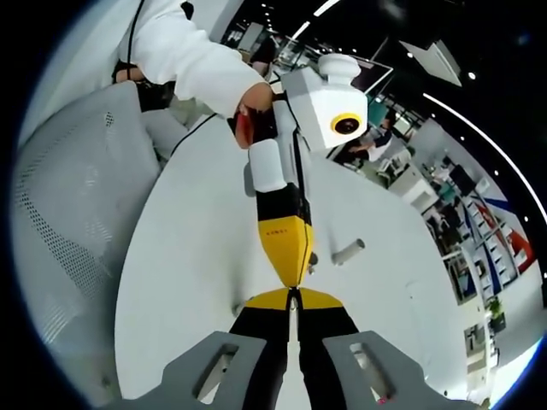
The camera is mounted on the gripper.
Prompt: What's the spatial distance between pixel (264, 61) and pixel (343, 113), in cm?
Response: ~322.8 cm

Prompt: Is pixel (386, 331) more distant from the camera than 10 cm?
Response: Yep

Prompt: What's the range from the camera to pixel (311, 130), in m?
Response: ~0.146 m

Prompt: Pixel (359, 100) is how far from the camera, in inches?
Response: ~4.6 in

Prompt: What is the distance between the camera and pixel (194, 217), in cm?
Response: ~23.3 cm

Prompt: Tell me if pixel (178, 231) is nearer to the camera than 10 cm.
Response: Nope

